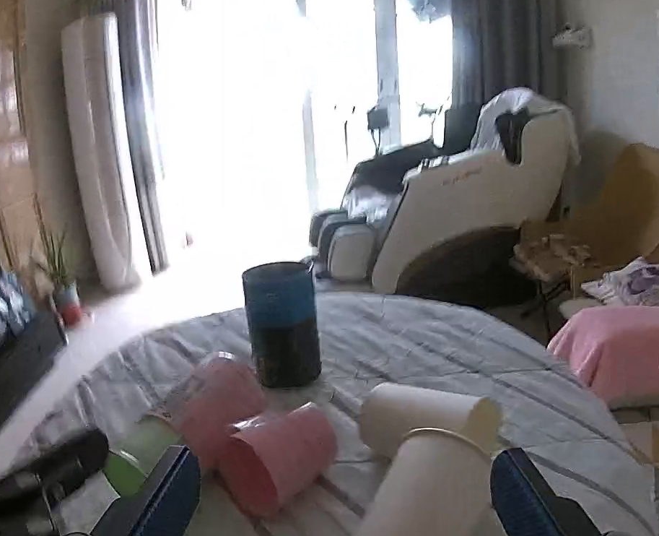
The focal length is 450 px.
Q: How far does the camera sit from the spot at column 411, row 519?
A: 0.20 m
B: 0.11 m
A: A
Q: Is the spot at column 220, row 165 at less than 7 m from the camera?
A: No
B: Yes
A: B
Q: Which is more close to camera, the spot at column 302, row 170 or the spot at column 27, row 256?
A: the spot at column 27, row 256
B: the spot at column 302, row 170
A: A
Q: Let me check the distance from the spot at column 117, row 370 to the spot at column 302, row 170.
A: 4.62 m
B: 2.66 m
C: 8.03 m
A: B
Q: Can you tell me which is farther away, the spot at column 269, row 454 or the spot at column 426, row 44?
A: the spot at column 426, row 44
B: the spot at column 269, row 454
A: A
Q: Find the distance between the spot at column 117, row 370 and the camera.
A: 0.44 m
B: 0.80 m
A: A
